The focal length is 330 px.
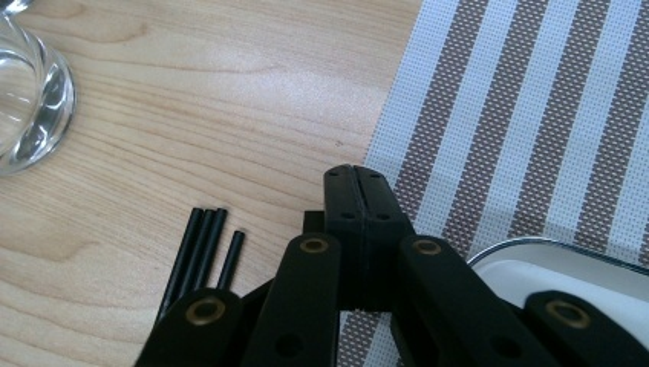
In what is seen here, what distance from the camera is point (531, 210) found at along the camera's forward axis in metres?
0.125

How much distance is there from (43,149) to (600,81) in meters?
0.231

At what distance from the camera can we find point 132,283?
13.4cm

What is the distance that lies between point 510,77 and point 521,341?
0.382 feet

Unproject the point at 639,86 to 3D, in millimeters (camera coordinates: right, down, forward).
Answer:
(122, -38, 128)

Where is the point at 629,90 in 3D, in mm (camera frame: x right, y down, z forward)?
(119, -36, 128)

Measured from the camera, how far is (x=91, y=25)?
0.497ft

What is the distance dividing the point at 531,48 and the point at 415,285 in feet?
0.398

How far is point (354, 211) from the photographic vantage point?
8.4cm

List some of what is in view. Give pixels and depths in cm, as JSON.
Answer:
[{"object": "black chopsticks", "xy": [201, 245], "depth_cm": 13.1}, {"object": "white dish", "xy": [551, 263], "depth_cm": 11.9}, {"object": "striped placemat", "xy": [536, 115], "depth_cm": 13.0}]

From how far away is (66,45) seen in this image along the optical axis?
151 mm

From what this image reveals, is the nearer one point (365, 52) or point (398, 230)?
point (398, 230)

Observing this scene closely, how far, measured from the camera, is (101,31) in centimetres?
15.1

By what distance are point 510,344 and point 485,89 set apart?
111 millimetres

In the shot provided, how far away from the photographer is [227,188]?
136mm

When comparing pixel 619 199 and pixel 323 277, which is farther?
pixel 619 199

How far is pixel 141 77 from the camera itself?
0.479 feet
